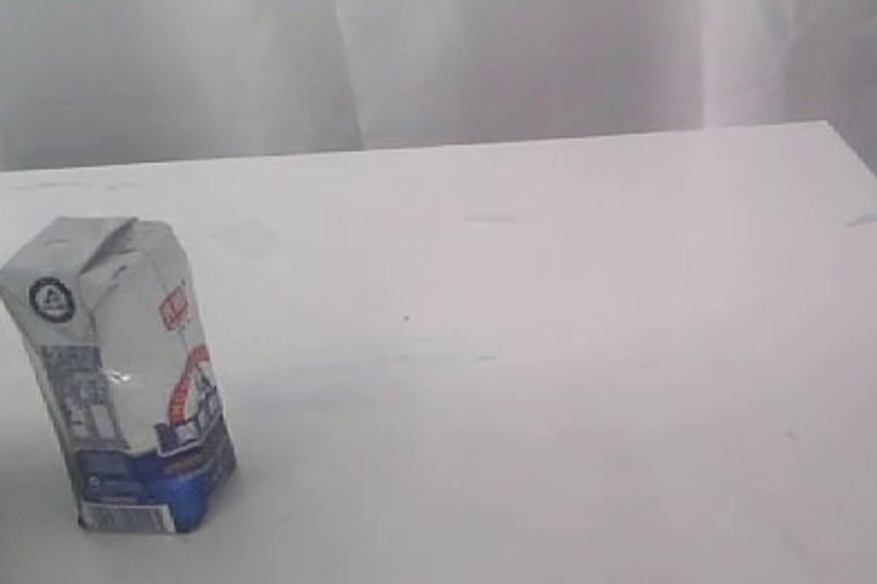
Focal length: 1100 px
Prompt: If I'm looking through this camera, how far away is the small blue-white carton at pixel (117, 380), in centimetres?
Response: 36 cm or so.

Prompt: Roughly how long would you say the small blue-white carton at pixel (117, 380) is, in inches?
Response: About 4 in, I think.

